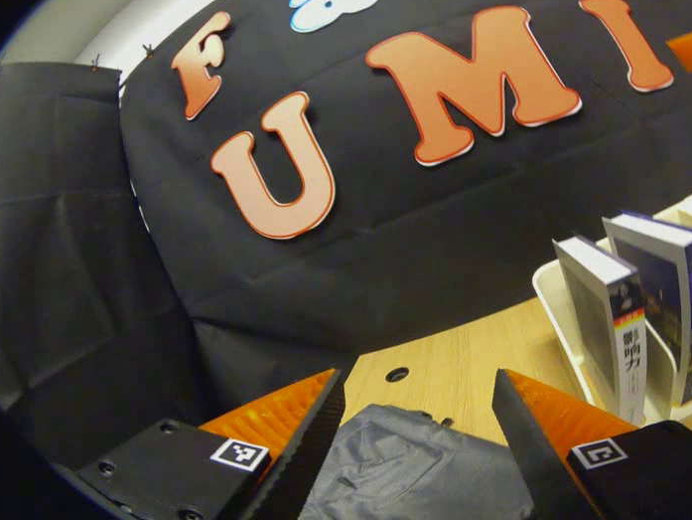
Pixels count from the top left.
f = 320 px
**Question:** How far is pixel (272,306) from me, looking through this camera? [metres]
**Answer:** Maybe 0.825 m.

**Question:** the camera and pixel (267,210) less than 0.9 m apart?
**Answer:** Yep.

